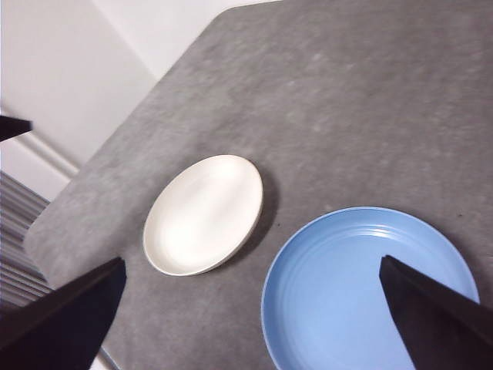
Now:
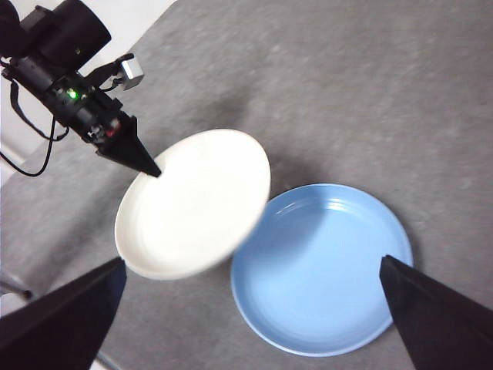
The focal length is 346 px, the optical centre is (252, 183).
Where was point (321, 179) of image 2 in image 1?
[367, 201]
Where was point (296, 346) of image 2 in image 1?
out of view
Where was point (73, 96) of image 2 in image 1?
moved
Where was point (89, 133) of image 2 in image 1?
moved
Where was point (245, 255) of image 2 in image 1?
[278, 285]
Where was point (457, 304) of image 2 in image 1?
on the gripper
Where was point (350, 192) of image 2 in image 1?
[400, 217]
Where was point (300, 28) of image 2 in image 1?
[343, 33]
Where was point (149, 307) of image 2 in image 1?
[178, 337]
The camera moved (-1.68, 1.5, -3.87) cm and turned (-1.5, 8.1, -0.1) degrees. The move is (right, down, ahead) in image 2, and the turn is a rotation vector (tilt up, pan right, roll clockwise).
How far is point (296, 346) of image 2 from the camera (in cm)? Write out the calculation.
Match in image 1: out of view, so can't triangulate
Estimated depth ≈ 35.4 cm
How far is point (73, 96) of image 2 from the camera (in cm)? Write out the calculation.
Match in image 1: it moved, so can't triangulate
Estimated depth ≈ 36.2 cm
